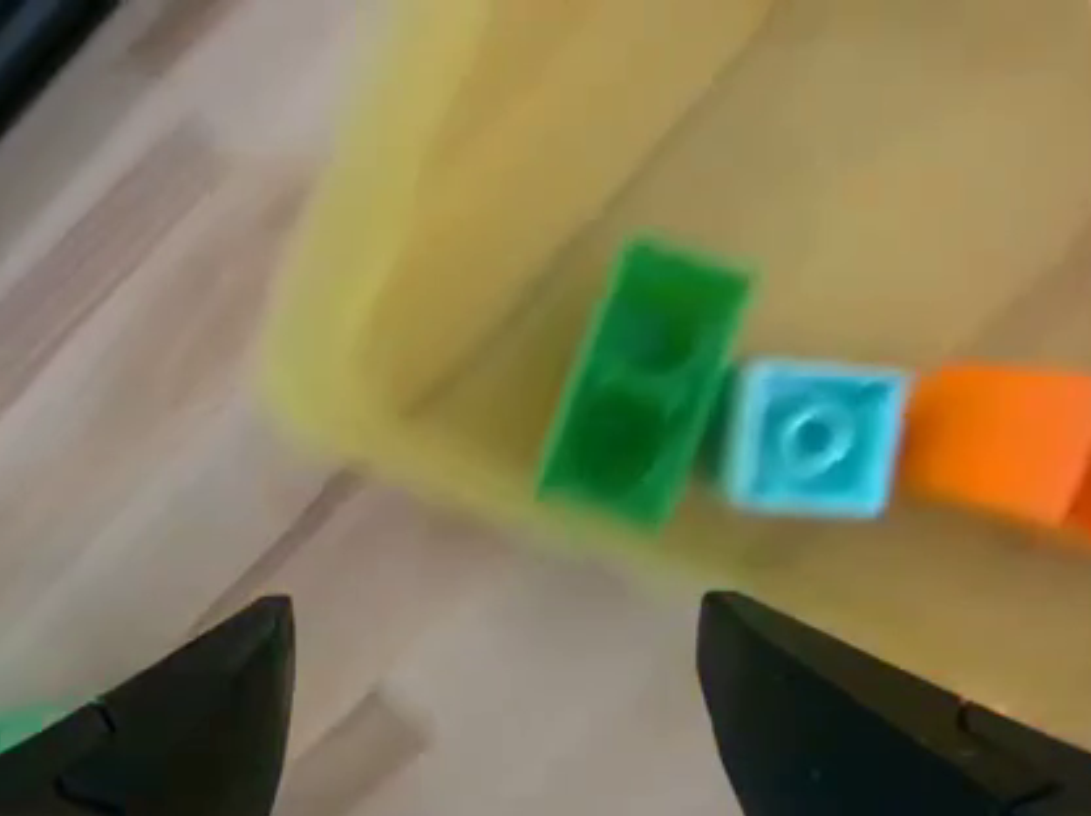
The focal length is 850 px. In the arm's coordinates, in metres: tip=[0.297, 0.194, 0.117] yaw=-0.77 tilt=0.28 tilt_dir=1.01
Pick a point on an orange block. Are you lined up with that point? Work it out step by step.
Orange block: pixel (1047, 459)
Going straight down, the gripper lands at: (492, 513)
Error right in the picture ≈ 0.119 m
Error up in the picture ≈ 0.018 m
Picture right, in the arm's axes = (cos(yaw), sin(yaw)) = (cos(-0.77), sin(-0.77)) = (0.718, -0.696)
Picture up, in the arm's axes = (-sin(yaw), cos(yaw)) = (0.696, 0.718)
Move = error right · picture right + error up · picture up = 0.119 · (0.718, -0.696) + 0.018 · (0.696, 0.718) = (0.098, -0.070) m
Goal = tip + move = (0.297, 0.194) + (0.098, -0.070) = (0.395, 0.124) m
Length of the move = √(0.098² + (-0.070)²) = 0.120 m
Lined up (within 0.02 m)? 0.120 ≥ 0.02, so no
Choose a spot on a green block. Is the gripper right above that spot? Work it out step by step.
Green block: pixel (644, 380)
Going straight down, the gripper lands at: (492, 513)
Error right in the picture ≈ 0.035 m
Error up in the picture ≈ 0.036 m
Picture right, in the arm's axes = (cos(yaw), sin(yaw)) = (cos(-0.77), sin(-0.77)) = (0.718, -0.696)
Picture up, in the arm's axes = (-sin(yaw), cos(yaw)) = (0.696, 0.718)
Move = error right · picture right + error up · picture up = 0.035 · (0.718, -0.696) + 0.036 · (0.696, 0.718) = (0.050, 0.001) m
Goal = tip + move = (0.297, 0.194) + (0.050, 0.001) = (0.347, 0.195) m
Length of the move = √(0.050² + 0.001²) = 0.050 m
Lined up (within 0.02 m)? 0.050 ≥ 0.02, so no
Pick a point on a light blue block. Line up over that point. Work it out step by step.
Light blue block: pixel (812, 438)
Going straight down, the gripper lands at: (492, 513)
Error right in the picture ≈ 0.075 m
Error up in the picture ≈ 0.022 m
Picture right, in the arm's axes = (cos(yaw), sin(yaw)) = (cos(-0.77), sin(-0.77)) = (0.718, -0.696)
Picture up, in the arm's axes = (-sin(yaw), cos(yaw)) = (0.696, 0.718)
Move = error right · picture right + error up · picture up = 0.075 · (0.718, -0.696) + 0.022 · (0.696, 0.718) = (0.069, -0.036) m
Goal = tip + move = (0.297, 0.194) + (0.069, -0.036) = (0.366, 0.158) m
Length of the move = √(0.069² + (-0.036)²) = 0.078 m
Already lined up (within 0.02 m)? 0.078 ≥ 0.02, so no
